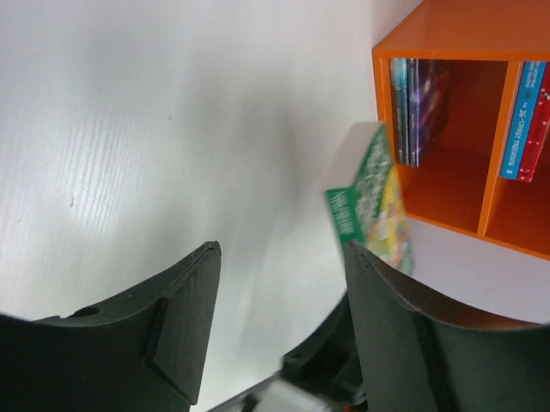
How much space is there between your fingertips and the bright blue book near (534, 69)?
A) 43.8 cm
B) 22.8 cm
A)
